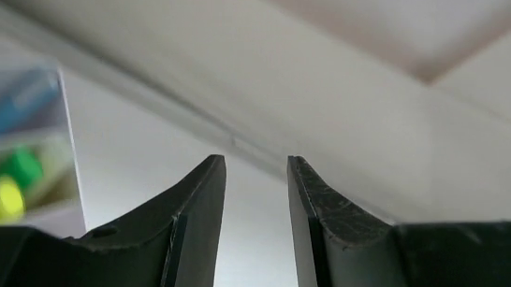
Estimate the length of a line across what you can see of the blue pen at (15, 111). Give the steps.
Physical span ~ 2.4 cm
Edges: (3, 97), (24, 121)
Span in pixels = sqrt((24 - 3)**2 + (121 - 97)**2) = 32 px
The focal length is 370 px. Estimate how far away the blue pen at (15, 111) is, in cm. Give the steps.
Depth = focal length * physical span / span in pixels = 370 * 2.4 / 32 = 27.8 cm
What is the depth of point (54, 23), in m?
0.45
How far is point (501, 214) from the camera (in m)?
0.67
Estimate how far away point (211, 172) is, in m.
0.12
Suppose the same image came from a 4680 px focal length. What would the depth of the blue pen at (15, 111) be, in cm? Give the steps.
Depth = focal length * physical span / span in pixels = 4680 * 2.4 / 32 = 351.0 cm
